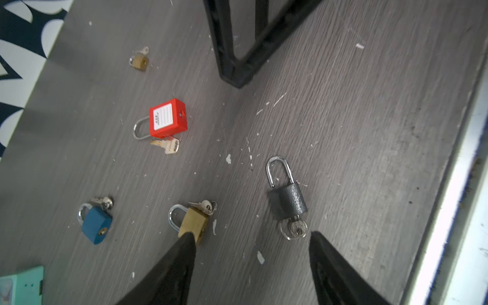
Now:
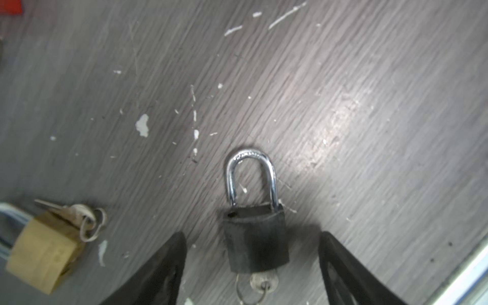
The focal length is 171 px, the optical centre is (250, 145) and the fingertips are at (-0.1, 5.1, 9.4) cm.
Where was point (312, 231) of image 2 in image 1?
[320, 195]
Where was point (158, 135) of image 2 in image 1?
[235, 161]
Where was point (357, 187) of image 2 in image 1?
[338, 165]
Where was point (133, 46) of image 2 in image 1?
[223, 129]
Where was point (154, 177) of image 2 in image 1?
[235, 181]
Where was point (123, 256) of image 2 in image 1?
[224, 227]
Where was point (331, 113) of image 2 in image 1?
[310, 131]
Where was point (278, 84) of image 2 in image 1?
[282, 126]
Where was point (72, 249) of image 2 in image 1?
[204, 220]
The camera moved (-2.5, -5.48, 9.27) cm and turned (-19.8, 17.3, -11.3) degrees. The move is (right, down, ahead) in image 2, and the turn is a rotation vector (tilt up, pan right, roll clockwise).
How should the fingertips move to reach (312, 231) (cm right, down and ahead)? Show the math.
Match in image 1: (320, 195)
Lens distortion: small
With the camera's turn undone = (320, 195) rotated by (19.8, -17.3, 11.3) degrees = (259, 140)
Parallax in y = 140 - 231 = -91 px
Pixels from centre = 140 - 145 = -5 px
Depth = (focal length · move down - pixels from centre · move ahead) / parallax = (171 · (-5.48) - (-5) · 9.27) / (-91) = (-937.08 - (-46.35)) / (-91) = -890.73 / (-91) = 9.8 cm
Right of the camera ≈ 3.5 cm
Down from the camera ≈ 4.6 cm
Offset = (right, down, depth) - fingertips = (3.5, 4.6, 9.8) - (-0.1, 5.1, 9.4) = (3.6, -0.5, 0.4) cm
If I closed now, would that point be between the fingertips? maybe
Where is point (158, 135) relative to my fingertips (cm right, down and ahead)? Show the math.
Match in image 1: (235, 161)
Lens distortion: small
With the camera's turn undone = (235, 161) rotated by (19.8, -17.3, 11.3) degrees = (181, 90)
Parallax in y = 90 - 135 = -45 px
Pixels from centre = 90 - 145 = -55 px
Depth = (focal length · move down - pixels from centre · move ahead) / parallax = (171 · (-5.48) - (-55) · 9.27) / (-45) = (-937.08 - (-509.85)) / (-45) = -427.23 / (-45) = 9.5 cm
Right of the camera = (x - centre x) · depth / focal length = (158 - 250) · 9.5 / 171 = -5.1 cm
Down from the camera = (y - centre y) · depth / focal length = (135 - 145) · 9.5 / 171 = -0.6 cm
Offset = (right, down, depth) - fingertips = (-5.1, -0.6, 9.5) - (-0.1, 5.1, 9.4) = (-5.0, -5.7, 0.1) cm
If I closed now, would that point be between the fingertips? no
